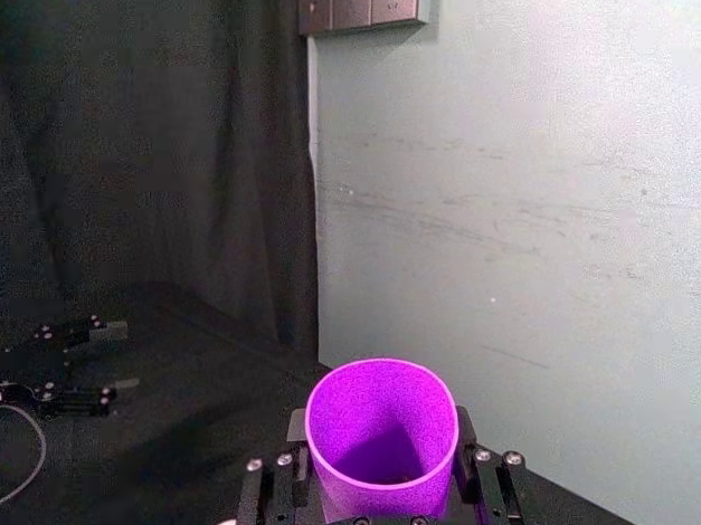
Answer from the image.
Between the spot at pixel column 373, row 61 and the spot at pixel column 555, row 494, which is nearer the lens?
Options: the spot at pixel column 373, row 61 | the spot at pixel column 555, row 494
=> the spot at pixel column 555, row 494
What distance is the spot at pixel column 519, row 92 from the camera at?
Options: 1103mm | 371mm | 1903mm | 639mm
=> 639mm
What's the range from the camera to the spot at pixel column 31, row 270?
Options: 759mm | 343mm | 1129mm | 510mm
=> 759mm
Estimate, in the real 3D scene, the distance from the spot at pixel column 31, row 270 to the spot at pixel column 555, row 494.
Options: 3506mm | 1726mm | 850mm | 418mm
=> 850mm
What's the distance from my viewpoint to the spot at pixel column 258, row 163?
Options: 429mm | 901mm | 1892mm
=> 901mm
